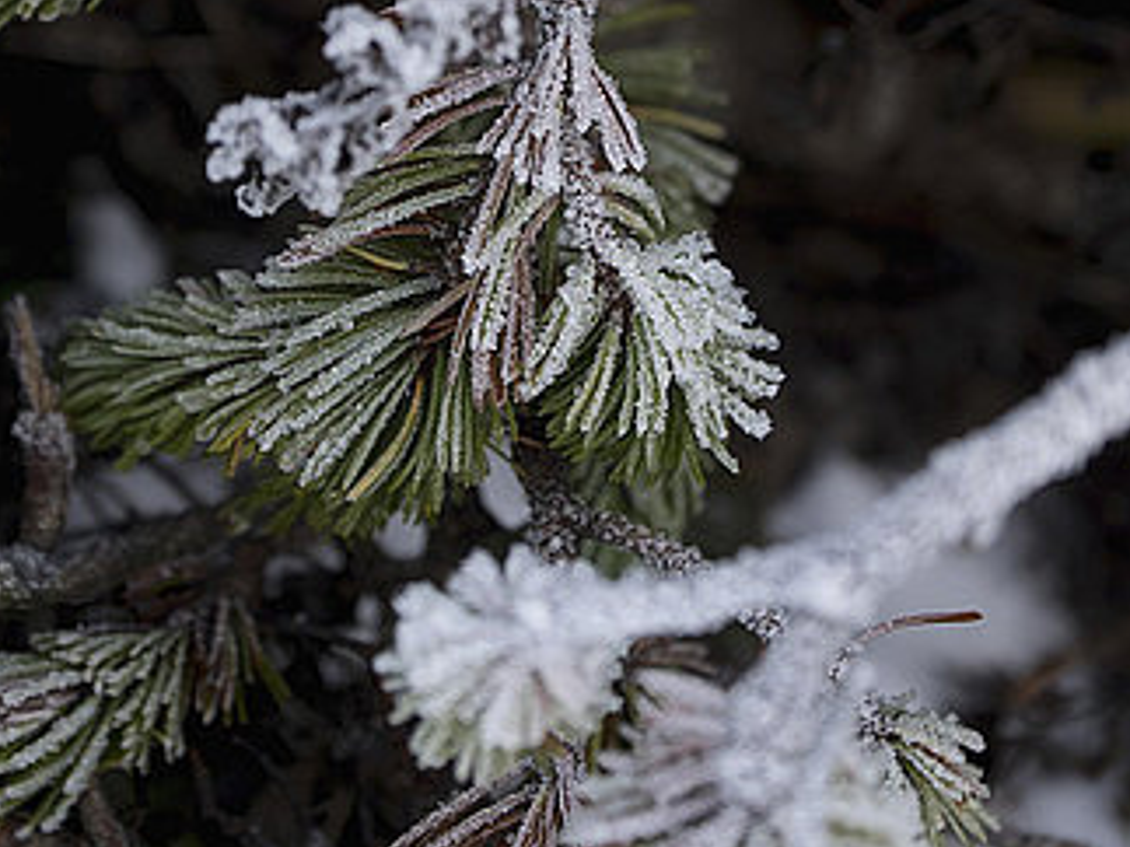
The brown twig at 40,439 lies at roughly 66.2 centimeters from the camera.
The actual length of the brown twig at 40,439 is close to 6.2 centimeters.
